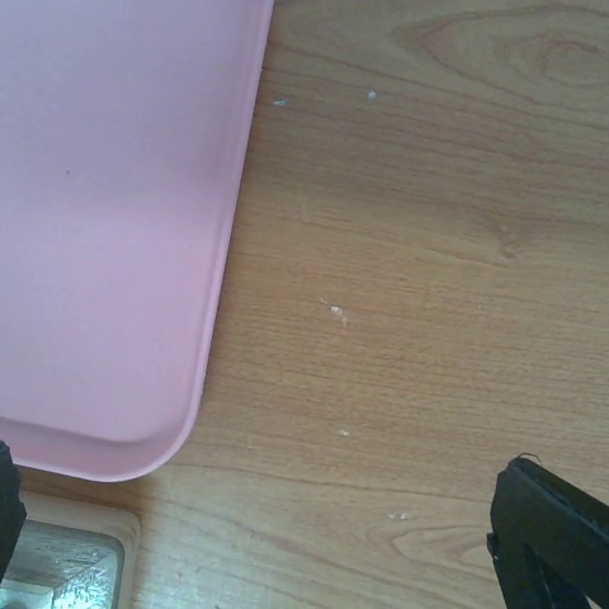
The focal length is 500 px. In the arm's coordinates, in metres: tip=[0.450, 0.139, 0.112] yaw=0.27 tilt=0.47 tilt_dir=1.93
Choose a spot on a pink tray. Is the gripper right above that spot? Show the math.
Pink tray: at (46, 151)
Spot straight below the gripper: (271, 397)
Error right in the image ≈ -0.090 m
Error up in the image ≈ 0.095 m
Image right, in the arm's axes = (cos(yaw), sin(yaw)) = (cos(0.27), sin(0.27)) = (0.964, 0.267)
Image up, in the arm's axes = (-sin(yaw), cos(yaw)) = (-0.267, 0.964)
Move = error right × image right + error up × image up = -0.090 × (0.964, 0.267) + 0.095 × (-0.267, 0.964) = (-0.112, 0.068) m
Goal = tip + move = (0.450, 0.139) + (-0.112, 0.068) = (0.338, 0.207) m
Length of the move = √((-0.112)² + 0.068²) = 0.131 m
Lined up (within 0.02 m)? 0.131 ≥ 0.02, so no
